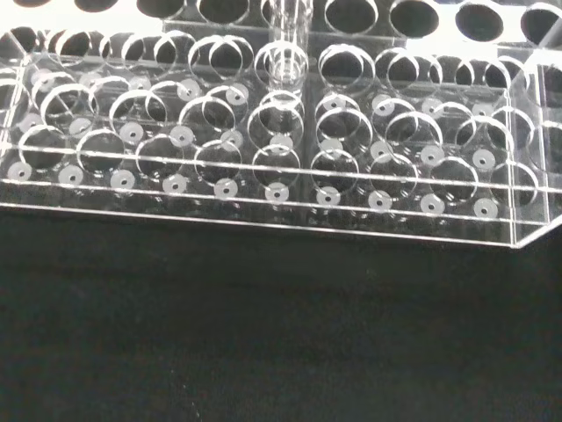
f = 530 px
The range from the camera to the point at (84,311) is 9.3 inches.
The range from the camera to the point at (296,323) is 9.3 inches.
The range from the camera to the point at (428,312) is 9.4 inches.
The range from the camera to the point at (114,163) is 9.7 inches.
The range from the camera to the point at (484,224) is 9.6 inches.
The range from the camera to the point at (506,303) is 9.4 inches.
